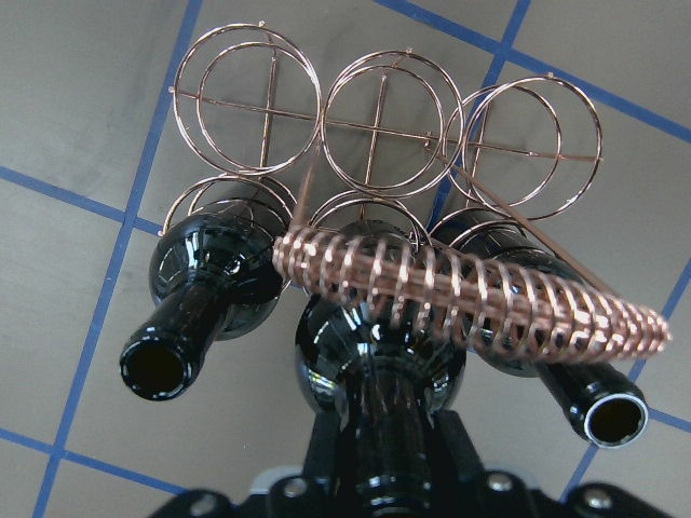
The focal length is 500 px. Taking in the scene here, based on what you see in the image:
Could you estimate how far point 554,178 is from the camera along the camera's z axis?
0.422m

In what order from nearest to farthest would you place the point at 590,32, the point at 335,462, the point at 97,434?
the point at 335,462, the point at 590,32, the point at 97,434

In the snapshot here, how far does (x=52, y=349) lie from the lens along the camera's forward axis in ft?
1.462

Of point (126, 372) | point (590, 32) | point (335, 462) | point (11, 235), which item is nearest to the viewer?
point (335, 462)

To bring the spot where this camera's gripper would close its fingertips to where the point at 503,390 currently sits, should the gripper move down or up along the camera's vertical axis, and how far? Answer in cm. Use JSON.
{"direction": "down", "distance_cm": 6.6}

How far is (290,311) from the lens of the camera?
442mm

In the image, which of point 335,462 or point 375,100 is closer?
point 335,462

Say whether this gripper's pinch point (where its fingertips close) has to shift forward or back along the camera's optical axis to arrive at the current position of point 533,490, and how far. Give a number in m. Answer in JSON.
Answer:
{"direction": "back", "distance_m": 0.050}

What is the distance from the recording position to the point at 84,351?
447mm

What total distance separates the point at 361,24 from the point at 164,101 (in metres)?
0.167

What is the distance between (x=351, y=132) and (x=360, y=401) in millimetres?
296

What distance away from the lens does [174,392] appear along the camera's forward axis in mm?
184

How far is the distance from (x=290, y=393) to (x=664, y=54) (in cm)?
42.8

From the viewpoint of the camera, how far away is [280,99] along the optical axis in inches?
15.75

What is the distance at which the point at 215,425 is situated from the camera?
46.8 cm

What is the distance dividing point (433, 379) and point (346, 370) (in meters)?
0.031

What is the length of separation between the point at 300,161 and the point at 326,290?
1.030ft

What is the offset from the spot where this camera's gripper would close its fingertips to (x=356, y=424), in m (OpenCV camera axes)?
(-0.009, -0.013, -0.021)

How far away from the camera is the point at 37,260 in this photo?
1.398 feet

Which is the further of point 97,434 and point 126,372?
point 97,434

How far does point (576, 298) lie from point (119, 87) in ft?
1.292

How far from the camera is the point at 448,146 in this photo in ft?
1.351

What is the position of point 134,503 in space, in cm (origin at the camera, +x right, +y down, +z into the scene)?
(-21.2, 24.2, 48.6)

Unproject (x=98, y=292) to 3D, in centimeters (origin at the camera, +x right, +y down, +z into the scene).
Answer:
(-22.0, 3.2, 43.4)

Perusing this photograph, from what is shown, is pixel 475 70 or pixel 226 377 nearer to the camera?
pixel 475 70

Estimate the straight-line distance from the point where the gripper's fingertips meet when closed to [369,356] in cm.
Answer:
2.9

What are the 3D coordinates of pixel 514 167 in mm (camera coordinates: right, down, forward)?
(137, -74, 419)
